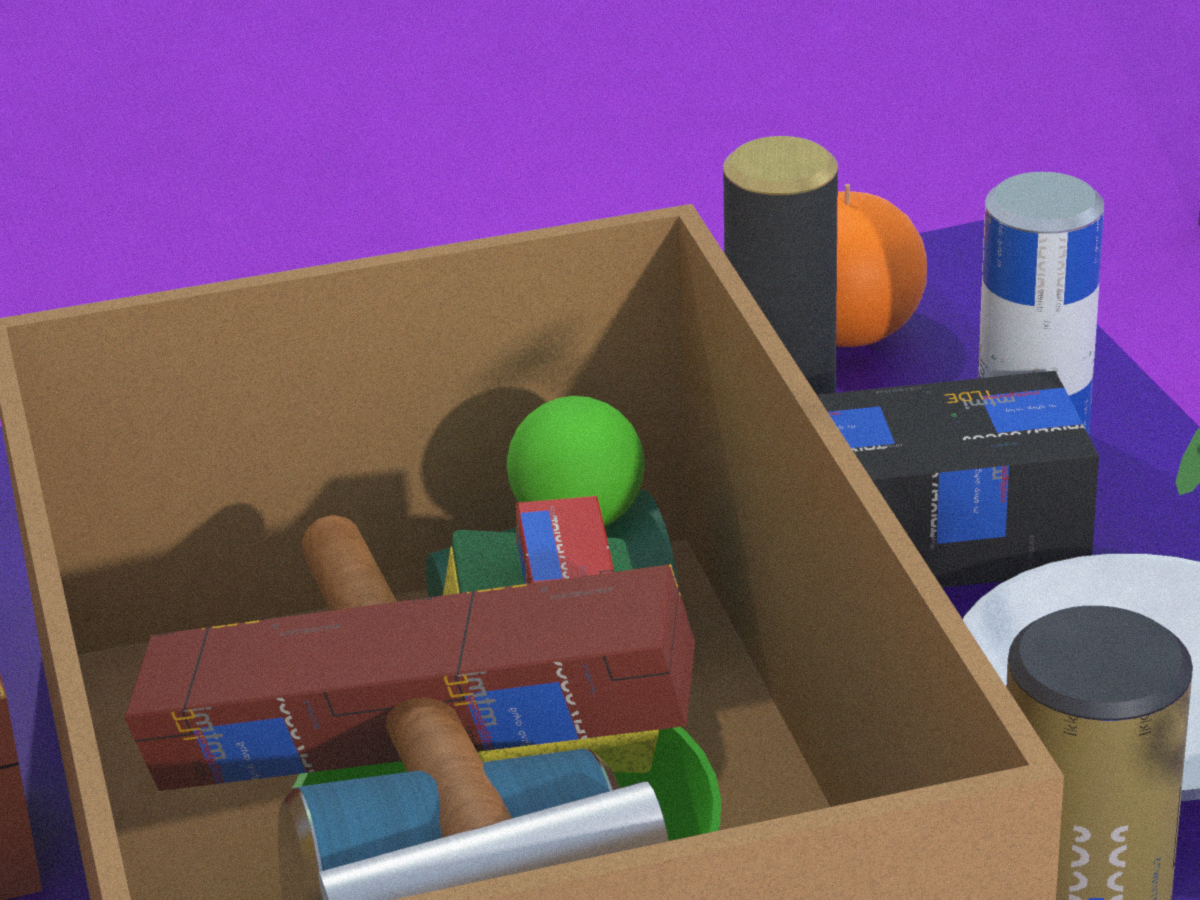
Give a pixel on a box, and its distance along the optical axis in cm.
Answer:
(978, 470), 127.7 cm

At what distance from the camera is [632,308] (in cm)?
127.0

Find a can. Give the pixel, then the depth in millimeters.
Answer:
(1109, 743), 1047 millimeters

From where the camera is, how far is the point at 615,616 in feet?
3.396

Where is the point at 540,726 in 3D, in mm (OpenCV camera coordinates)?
(-21, 98, 1044)

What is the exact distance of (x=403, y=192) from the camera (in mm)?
3049

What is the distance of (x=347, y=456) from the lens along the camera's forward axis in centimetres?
127.0

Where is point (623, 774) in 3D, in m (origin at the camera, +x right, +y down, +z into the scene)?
(0.009, 0.127, 1.156)

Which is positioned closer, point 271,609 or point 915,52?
point 271,609

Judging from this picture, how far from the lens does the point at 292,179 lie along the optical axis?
3.081 metres

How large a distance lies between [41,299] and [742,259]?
1.633 meters

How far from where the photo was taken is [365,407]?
125.9cm

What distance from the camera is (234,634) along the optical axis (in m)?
1.082

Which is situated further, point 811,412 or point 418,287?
point 418,287

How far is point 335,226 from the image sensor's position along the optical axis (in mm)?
2993

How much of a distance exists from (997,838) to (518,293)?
1.299 feet

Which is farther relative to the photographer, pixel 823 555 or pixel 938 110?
pixel 938 110

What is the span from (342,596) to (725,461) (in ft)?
0.649

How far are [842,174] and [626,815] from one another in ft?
7.052
